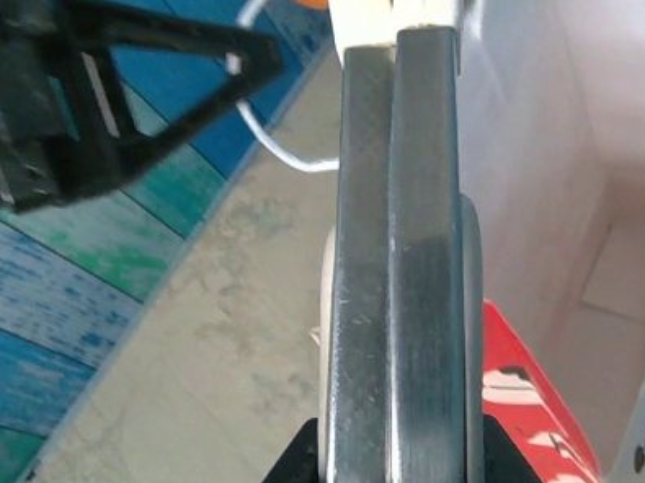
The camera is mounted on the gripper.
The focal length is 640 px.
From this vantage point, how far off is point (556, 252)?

37.9cm.

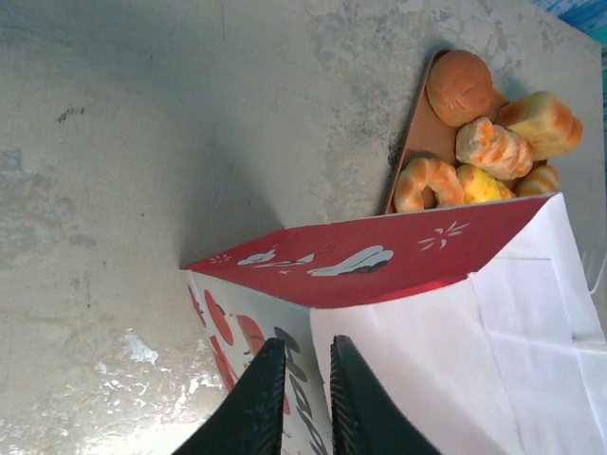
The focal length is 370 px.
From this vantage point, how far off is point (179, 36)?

33.5cm.

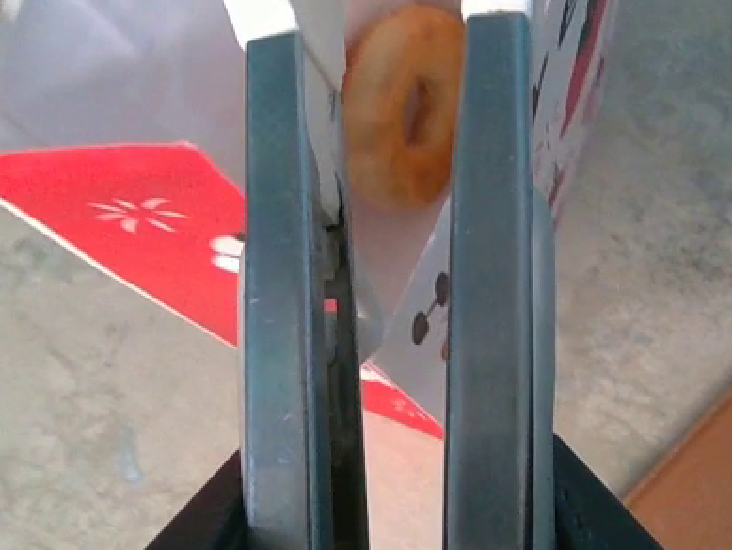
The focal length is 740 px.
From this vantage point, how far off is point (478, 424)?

7.2cm.

